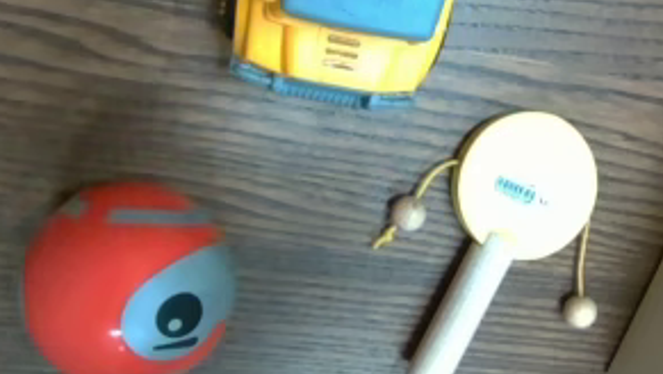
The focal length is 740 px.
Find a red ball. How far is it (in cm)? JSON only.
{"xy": [131, 272], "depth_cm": 18.5}
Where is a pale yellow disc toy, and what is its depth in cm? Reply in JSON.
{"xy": [525, 185], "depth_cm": 24.8}
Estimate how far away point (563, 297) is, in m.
0.27
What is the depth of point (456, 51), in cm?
24.3
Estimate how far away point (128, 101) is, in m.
0.23
